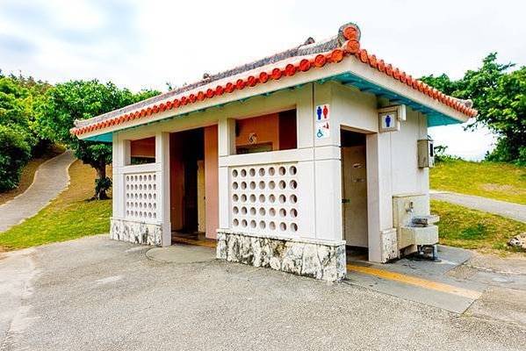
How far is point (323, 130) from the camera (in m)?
4.71
